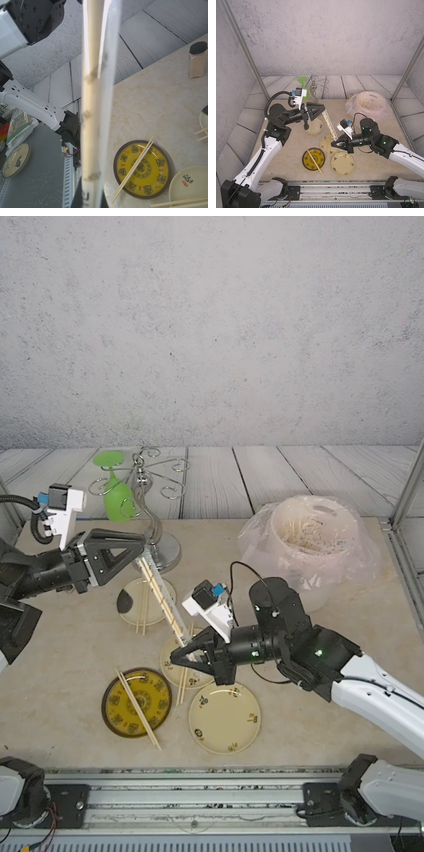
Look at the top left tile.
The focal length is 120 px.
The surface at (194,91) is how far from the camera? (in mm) about 440 mm
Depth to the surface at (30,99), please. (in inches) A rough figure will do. about 13 in
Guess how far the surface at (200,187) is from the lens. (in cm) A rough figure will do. about 27 cm
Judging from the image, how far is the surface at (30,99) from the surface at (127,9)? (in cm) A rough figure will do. about 51 cm
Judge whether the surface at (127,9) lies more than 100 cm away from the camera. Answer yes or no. no
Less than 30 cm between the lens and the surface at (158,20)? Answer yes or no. no
